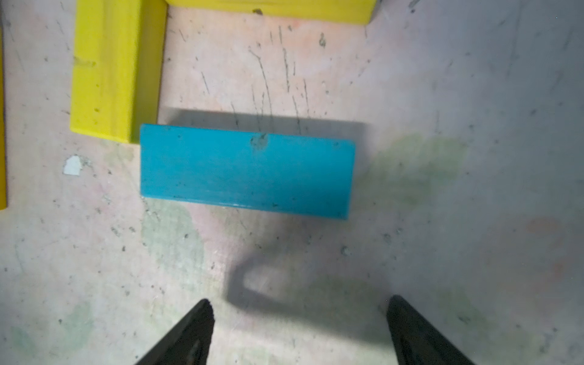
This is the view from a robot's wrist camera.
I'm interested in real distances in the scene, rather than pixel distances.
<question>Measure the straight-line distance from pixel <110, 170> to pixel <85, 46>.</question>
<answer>Measured in 3D, the distance from pixel <110, 170> to pixel <85, 46> is 5.2 cm.</answer>
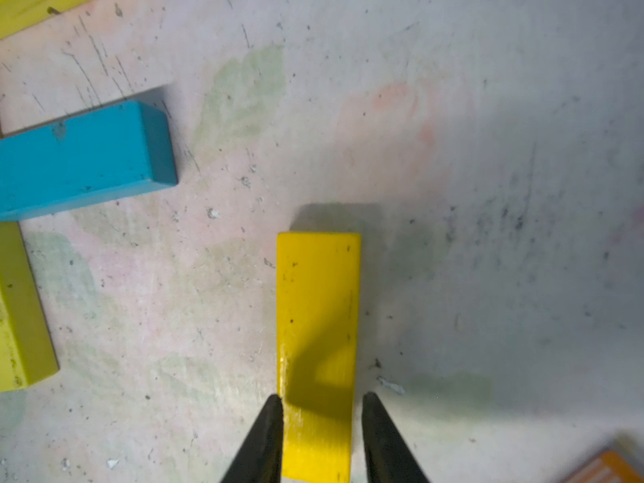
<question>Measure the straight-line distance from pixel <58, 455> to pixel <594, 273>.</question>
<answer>Measured in 3D, the distance from pixel <58, 455> to pixel <594, 273> is 26.6 cm.</answer>
